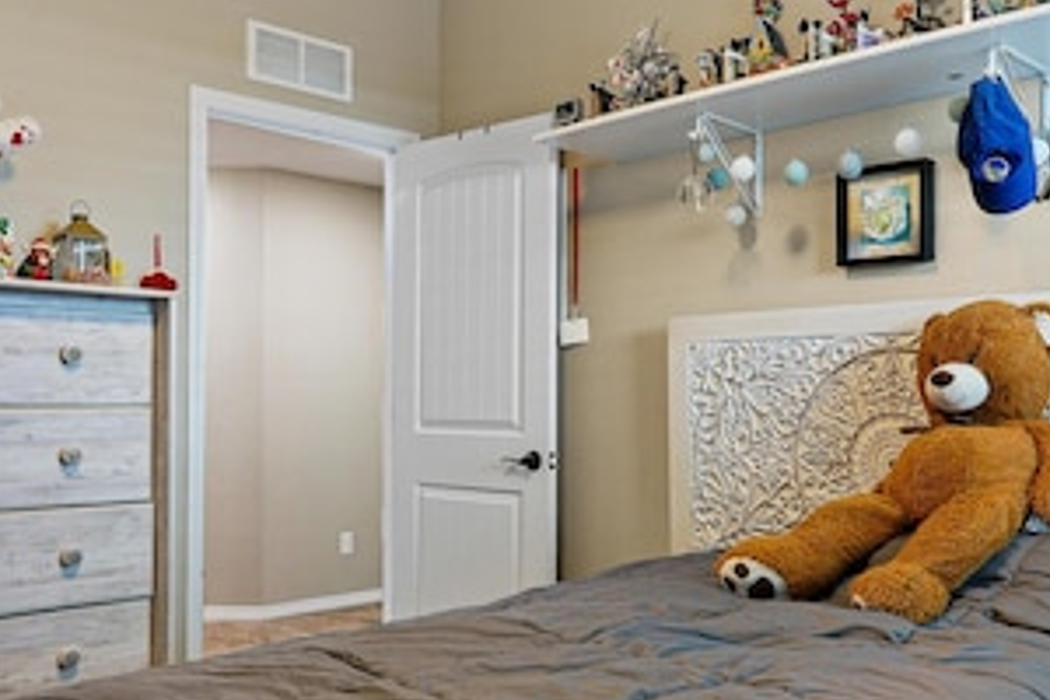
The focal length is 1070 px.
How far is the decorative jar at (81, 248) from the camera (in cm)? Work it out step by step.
Endpoints: (82, 202), (83, 284)
Actual span ≈ 22.2 cm
Apparent span = √((83 - 82)² + (284 - 202)²) = 82 px
Distance = focal length × actual span / apparent span = 1070 × 22.2 / 82 = 289.7 cm
